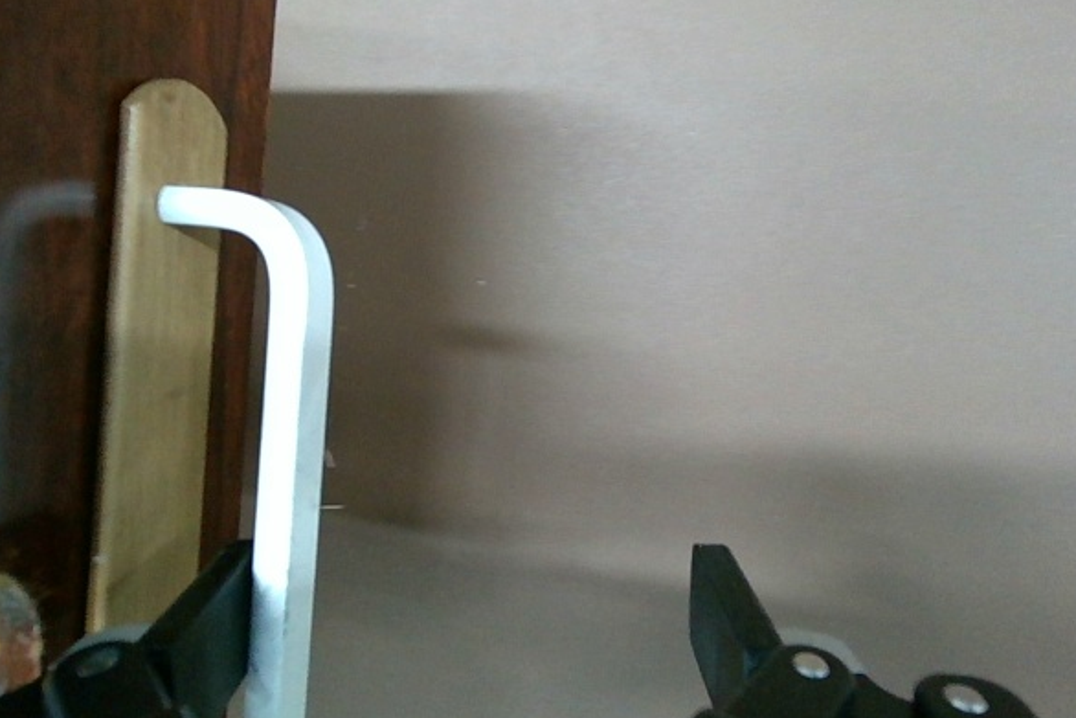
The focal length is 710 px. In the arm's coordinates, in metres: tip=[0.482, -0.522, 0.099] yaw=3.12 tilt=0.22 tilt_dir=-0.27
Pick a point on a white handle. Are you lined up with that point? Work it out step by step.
White handle: pixel (294, 448)
Spot straight below the gripper: (563, 443)
Error right in the image: about -0.025 m
Error up in the image: about 0.034 m
Image right, in the arm's axes = (cos(yaw), sin(yaw)) = (cos(3.12), sin(3.12)) = (-1.000, 0.022)
Image up, in the arm's axes = (-sin(yaw), cos(yaw)) = (-0.022, -1.000)
Move = error right * image right + error up * image up = -0.025 * (-1.000, 0.022) + 0.034 * (-0.022, -1.000) = (0.024, -0.035) m
New position = tip + move = (0.482, -0.522) + (0.024, -0.035) = (0.506, -0.557) m
Length of the move = sqrt(0.024^2 + (-0.035)^2) = 0.042 m
Lined up (within 0.02 m)? 0.042 >= 0.02, so no
